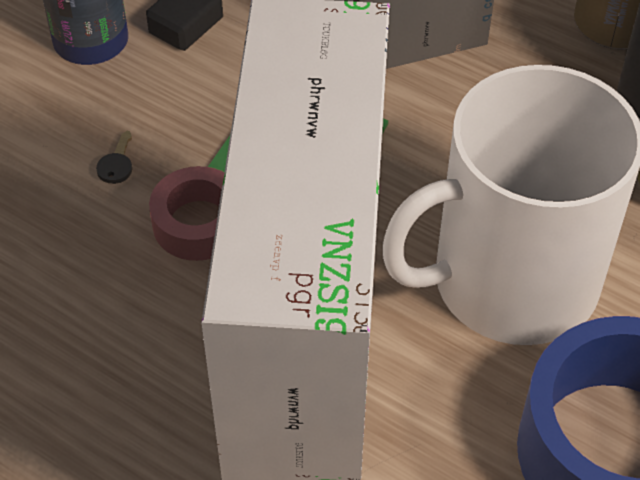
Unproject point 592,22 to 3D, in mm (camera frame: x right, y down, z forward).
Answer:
(165, -132, 789)

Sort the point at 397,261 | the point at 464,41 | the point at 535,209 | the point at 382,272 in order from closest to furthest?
the point at 535,209, the point at 397,261, the point at 382,272, the point at 464,41

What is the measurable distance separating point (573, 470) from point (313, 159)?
19.5 centimetres

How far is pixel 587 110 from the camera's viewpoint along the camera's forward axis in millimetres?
641

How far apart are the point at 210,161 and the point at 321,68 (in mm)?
239

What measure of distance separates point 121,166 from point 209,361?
296mm

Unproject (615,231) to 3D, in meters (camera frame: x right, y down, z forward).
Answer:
(0.142, -0.004, 0.622)

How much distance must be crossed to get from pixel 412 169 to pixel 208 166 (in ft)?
0.382

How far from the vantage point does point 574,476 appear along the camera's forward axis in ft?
1.887

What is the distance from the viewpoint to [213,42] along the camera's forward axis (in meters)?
0.804

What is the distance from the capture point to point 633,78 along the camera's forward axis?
0.736 m

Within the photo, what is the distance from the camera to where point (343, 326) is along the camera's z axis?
1.454ft

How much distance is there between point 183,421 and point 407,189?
0.189m

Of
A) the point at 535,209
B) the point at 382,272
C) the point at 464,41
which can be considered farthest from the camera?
the point at 464,41

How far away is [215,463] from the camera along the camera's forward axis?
0.630 m

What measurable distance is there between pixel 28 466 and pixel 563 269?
275 millimetres

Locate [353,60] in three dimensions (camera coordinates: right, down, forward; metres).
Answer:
(0.013, -0.072, 0.519)

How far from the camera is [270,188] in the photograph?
18.88 inches

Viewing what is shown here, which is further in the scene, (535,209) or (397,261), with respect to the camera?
(397,261)

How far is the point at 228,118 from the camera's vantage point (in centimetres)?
76.6

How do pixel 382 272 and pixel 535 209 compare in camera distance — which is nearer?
pixel 535 209

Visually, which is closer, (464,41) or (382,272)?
(382,272)

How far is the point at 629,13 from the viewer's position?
77.1 centimetres
